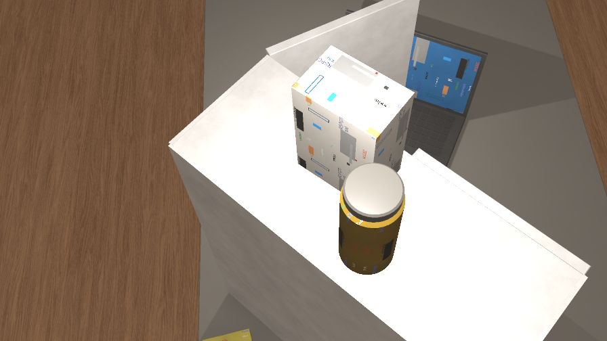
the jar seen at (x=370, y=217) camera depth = 60.5 cm
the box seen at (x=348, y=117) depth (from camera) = 64.8 cm
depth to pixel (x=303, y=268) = 78.5 cm
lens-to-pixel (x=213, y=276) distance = 134.7 cm
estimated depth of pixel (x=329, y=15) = 167.1 cm
